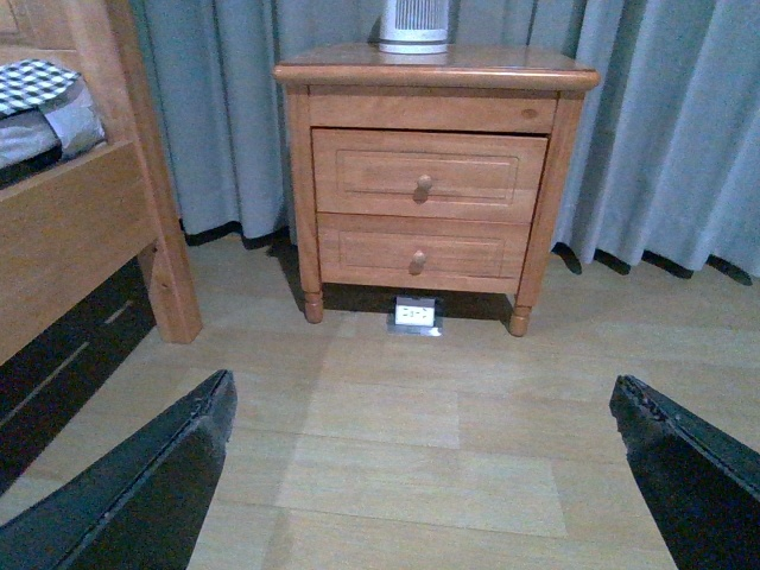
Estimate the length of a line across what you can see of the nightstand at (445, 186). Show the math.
Physical size ≈ 44.1 cm
Opposite edges: (293, 176), (560, 194)
Size in pixels = √((560 - 293)² + (194 - 176)²) = 268 px
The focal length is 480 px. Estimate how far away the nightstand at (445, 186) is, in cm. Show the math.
Distance = focal length × physical size / size in pixels = 480 × 44.1 / 268 = 79.0 cm
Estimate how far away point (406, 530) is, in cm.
60.7
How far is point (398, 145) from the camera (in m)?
0.76
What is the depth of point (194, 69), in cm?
103.1
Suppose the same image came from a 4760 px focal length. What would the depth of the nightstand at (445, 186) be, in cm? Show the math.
Distance = focal length × physical size / size in pixels = 4760 × 44.1 / 268 = 783.3 cm
